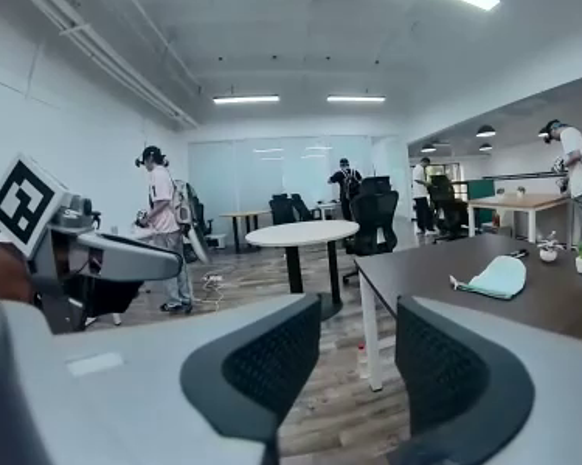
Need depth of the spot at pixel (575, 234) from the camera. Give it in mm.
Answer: 1465 mm.
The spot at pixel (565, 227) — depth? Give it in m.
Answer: 1.539 m.
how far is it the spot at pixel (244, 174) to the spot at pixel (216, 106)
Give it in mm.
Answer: 1731 mm.
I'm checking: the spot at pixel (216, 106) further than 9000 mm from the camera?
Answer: No.
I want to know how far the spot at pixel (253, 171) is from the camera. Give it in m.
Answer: 5.200 m.
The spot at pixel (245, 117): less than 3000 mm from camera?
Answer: No.
